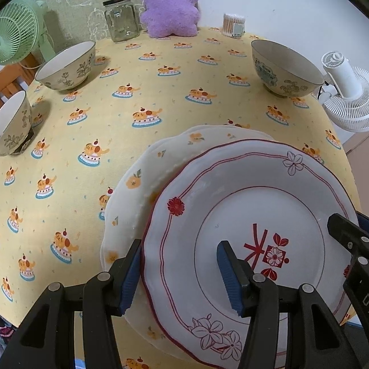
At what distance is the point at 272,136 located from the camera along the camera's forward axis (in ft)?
0.66

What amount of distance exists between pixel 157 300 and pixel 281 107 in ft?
0.95

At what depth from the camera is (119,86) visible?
0.24 m

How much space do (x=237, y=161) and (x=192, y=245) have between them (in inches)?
2.77

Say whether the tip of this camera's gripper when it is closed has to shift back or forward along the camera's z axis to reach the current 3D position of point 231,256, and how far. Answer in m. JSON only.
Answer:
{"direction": "back", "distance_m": 0.034}

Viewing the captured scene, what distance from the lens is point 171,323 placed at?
0.259ft

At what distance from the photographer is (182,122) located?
0.680 feet

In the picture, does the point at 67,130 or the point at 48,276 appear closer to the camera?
the point at 48,276

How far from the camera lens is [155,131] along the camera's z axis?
203 millimetres

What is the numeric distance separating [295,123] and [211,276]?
0.24 m

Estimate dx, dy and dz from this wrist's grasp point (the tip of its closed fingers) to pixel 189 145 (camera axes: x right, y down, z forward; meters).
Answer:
(0.008, -0.078, 0.017)

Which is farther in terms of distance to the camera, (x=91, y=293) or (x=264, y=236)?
(x=264, y=236)

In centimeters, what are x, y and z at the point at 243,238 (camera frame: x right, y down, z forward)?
(4.5, 4.0, 12.2)

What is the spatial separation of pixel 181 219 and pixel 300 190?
103mm

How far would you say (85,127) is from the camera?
210 millimetres

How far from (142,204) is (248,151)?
9.2cm

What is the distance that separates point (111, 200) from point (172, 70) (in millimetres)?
244

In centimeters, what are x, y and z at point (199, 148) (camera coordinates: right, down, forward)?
(1.2, -2.9, 14.1)

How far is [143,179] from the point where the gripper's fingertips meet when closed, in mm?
57

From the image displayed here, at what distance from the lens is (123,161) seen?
7.41 inches

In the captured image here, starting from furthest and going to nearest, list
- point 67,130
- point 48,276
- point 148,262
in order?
point 67,130
point 48,276
point 148,262

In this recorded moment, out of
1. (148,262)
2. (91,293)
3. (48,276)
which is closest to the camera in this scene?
(91,293)

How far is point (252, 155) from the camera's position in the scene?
130 millimetres

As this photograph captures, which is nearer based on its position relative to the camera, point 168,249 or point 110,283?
point 110,283

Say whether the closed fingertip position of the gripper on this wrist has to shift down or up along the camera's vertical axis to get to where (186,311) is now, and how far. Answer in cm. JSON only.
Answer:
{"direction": "down", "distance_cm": 3.4}

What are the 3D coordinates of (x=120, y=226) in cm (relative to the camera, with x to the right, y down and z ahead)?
(-4.9, 3.1, 12.3)

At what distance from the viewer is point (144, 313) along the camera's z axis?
99 mm
